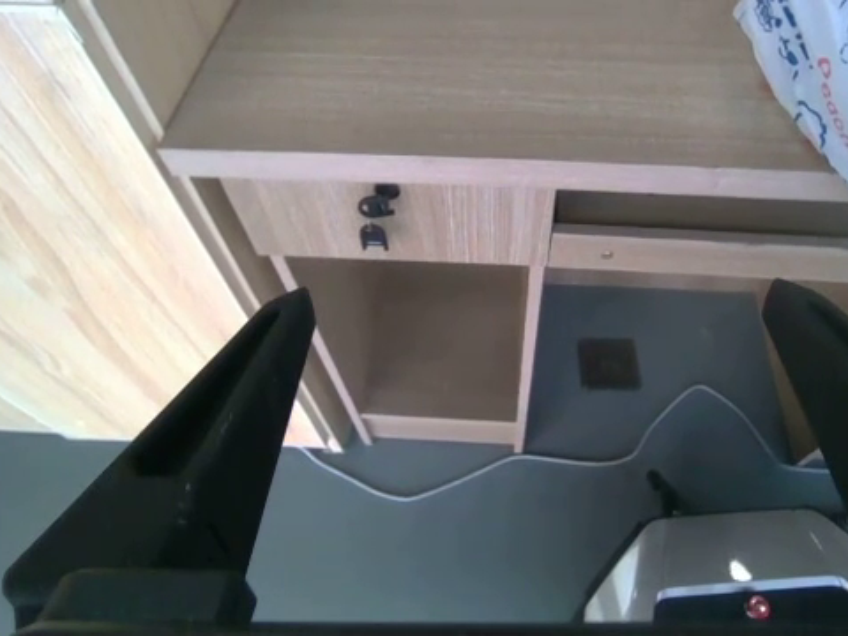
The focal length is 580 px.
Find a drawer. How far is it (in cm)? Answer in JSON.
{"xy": [456, 223], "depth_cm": 49.8}
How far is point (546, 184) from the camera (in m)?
0.438
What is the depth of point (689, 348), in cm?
108.4
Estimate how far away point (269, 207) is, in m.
0.492
